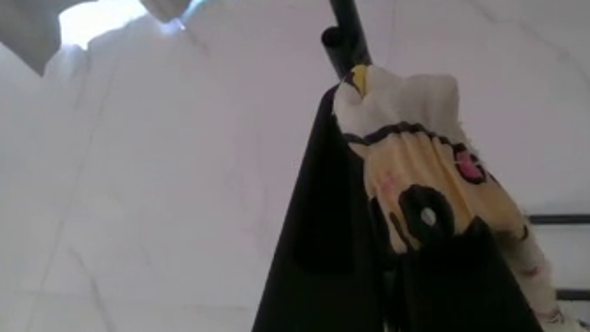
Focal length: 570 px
Give me the direct distance from the spot at pixel (137,253) to the spot at pixel (160,65).
(A) 0.31 m
(B) 0.52 m
-> B
Find out if the spot at pixel (538,27) is farther than 0.5 m from the camera
(A) No
(B) Yes
-> B
Tell me whether the spot at pixel (213,281) is closer to the camera than the spot at pixel (14,150).
(A) No
(B) Yes
-> B
checking depth order, the spot at pixel (160,65) or the spot at pixel (554,9) nearer the camera?
(A) the spot at pixel (160,65)
(B) the spot at pixel (554,9)
-> B
